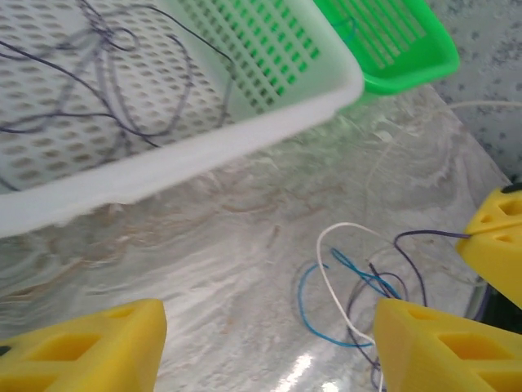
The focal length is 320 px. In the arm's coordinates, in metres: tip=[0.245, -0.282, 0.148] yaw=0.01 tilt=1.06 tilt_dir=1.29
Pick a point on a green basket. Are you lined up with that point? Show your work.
Green basket: at (403, 49)
Where the gripper would land if it went straight down: (170, 353)
Gap right in the picture ≈ 0.239 m
Gap up in the picture ≈ 0.374 m
Picture right, in the arm's axes = (cos(yaw), sin(yaw)) = (cos(0.01), sin(0.01)) = (1.000, 0.010)
Picture up, in the arm's axes = (-sin(yaw), cos(yaw)) = (-0.010, 1.000)
Move = gap right * picture right + gap up * picture up = 0.239 * (1.000, 0.010) + 0.374 * (-0.010, 1.000) = (0.235, 0.376) m
Goal = tip + move = (0.245, -0.282) + (0.235, 0.376) = (0.480, 0.094) m
Length of the move = sqrt(0.235^2 + 0.376^2) = 0.443 m
Lined up (within 0.02 m)? 0.443 >= 0.02, so no
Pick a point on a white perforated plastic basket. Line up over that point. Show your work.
White perforated plastic basket: at (298, 73)
Where the gripper would land if it went straight down: (170, 353)
Gap right in the picture ≈ 0.054 m
Gap up in the picture ≈ 0.200 m
Picture right, in the arm's axes = (cos(yaw), sin(yaw)) = (cos(0.01), sin(0.01)) = (1.000, 0.010)
Picture up, in the arm's axes = (-sin(yaw), cos(yaw)) = (-0.010, 1.000)
Move = gap right * picture right + gap up * picture up = 0.054 * (1.000, 0.010) + 0.200 * (-0.010, 1.000) = (0.052, 0.201) m
Goal = tip + move = (0.245, -0.282) + (0.052, 0.201) = (0.297, -0.081) m
Length of the move = sqrt(0.052^2 + 0.201^2) = 0.208 m
Lined up before the move (within 0.02 m)? 0.208 >= 0.02, so no
